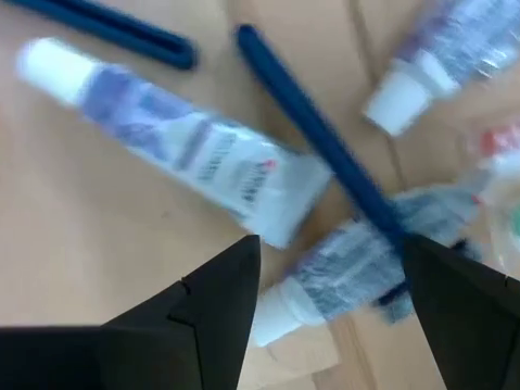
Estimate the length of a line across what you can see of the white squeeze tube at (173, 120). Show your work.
Actual size ≈ 9.8 cm
Edge pixels: (49, 38), (309, 211)
Size in pixels = √((309 − 49)² + (211 − 38)²) = 312 px
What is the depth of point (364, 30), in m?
0.130
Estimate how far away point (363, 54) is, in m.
0.131
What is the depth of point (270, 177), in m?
0.125
